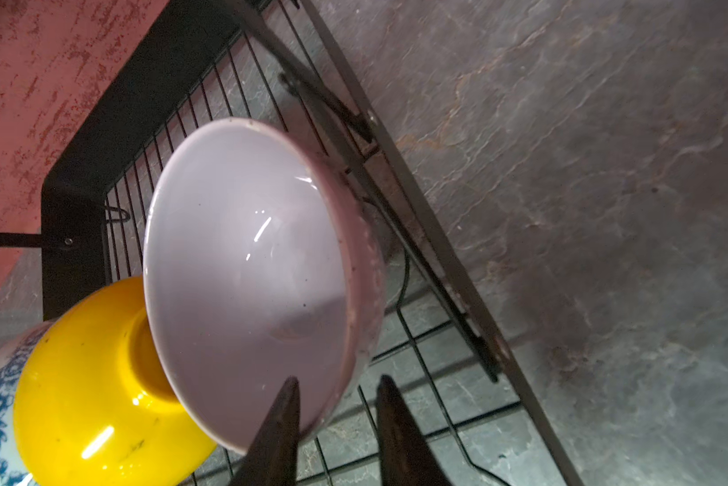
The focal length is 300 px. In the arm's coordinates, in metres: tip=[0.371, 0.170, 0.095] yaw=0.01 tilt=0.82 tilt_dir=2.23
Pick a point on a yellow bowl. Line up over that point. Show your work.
Yellow bowl: at (108, 436)
Where the gripper would land: (413, 344)
Gap right in the image ≈ -0.091 m
Gap up in the image ≈ -0.024 m
Image right, in the arm's axes = (cos(yaw), sin(yaw)) = (cos(0.01), sin(0.01)) = (1.000, 0.010)
Image up, in the arm's axes = (-sin(yaw), cos(yaw)) = (-0.010, 1.000)
Move = gap right * image right + gap up * image up = -0.091 * (1.000, 0.010) + (-0.024) * (-0.010, 1.000) = (-0.091, -0.025) m
New position = tip + move = (0.371, 0.170) + (-0.091, -0.025) = (0.280, 0.145) m
Length of the move = sqrt((-0.091)^2 + (-0.025)^2) = 0.094 m
Lined up already (within 0.02 m)? 0.094 >= 0.02, so no
